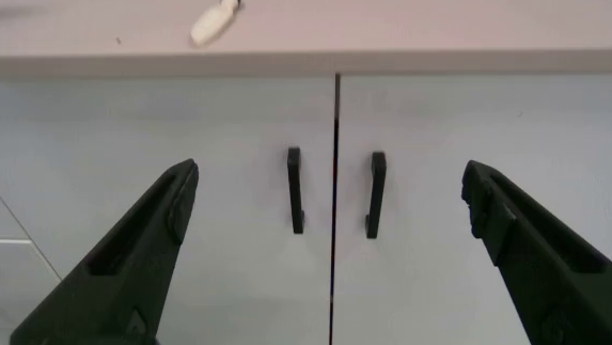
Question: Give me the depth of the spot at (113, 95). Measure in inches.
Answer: About 12.8 inches

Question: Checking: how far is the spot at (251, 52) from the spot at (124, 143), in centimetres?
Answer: About 18.0 centimetres

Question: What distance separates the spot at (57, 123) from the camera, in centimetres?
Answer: About 34.8 centimetres

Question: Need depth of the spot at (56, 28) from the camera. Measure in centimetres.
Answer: About 30.4 centimetres

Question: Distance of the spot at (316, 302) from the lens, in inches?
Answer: About 19.7 inches

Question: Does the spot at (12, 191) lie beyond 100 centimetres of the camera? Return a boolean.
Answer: False

